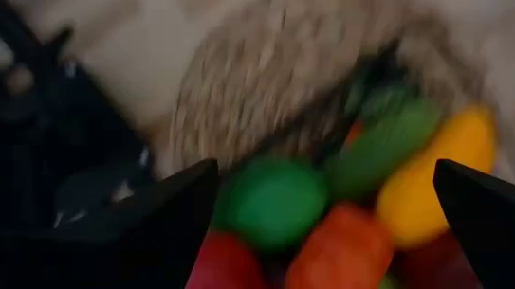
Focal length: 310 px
To reach the produce at pixel (272, 203), the hand has to go left.
To be aimed dead at the produce at pixel (272, 203), I should move in my camera view down.
The remaining forward travel before the fingers are even with the produce at pixel (272, 203) is 8.2 centimetres.
